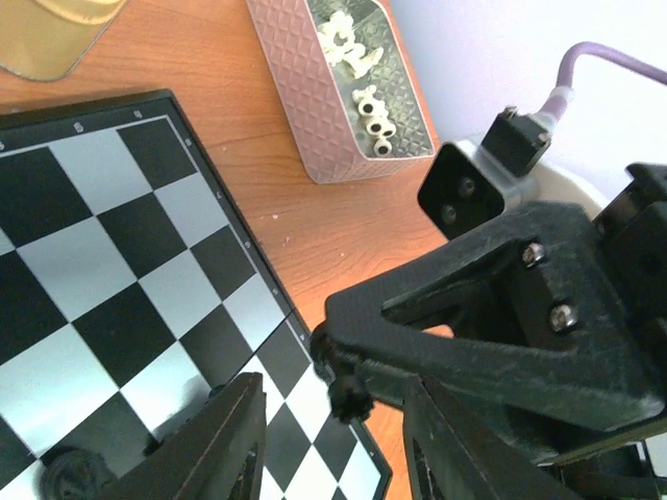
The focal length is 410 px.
**which is nearer, the point at x=273, y=430 or the point at x=117, y=463**
the point at x=117, y=463

**Tell me which of the point at x=302, y=427 and the point at x=429, y=71 sits nearer to the lens.**
the point at x=302, y=427

**Quick sanity check: the point at x=319, y=93 more than 9 inches out from the camera? Write 1 for yes and 0 for no.**
1

